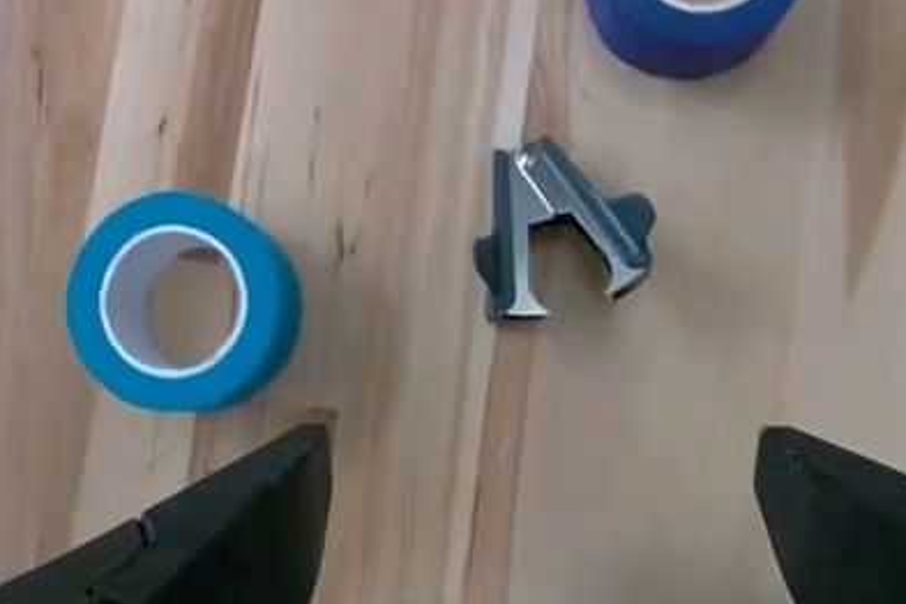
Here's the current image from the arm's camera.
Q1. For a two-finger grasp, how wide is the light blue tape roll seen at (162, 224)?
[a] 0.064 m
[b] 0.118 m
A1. [a] 0.064 m

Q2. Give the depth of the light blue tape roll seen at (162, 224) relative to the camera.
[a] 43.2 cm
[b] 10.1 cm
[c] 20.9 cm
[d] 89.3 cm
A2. [c] 20.9 cm

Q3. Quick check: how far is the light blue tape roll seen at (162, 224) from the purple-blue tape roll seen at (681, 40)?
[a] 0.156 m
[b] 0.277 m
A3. [a] 0.156 m

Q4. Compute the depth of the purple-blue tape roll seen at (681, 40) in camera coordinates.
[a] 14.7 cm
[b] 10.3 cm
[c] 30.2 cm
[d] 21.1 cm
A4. [d] 21.1 cm

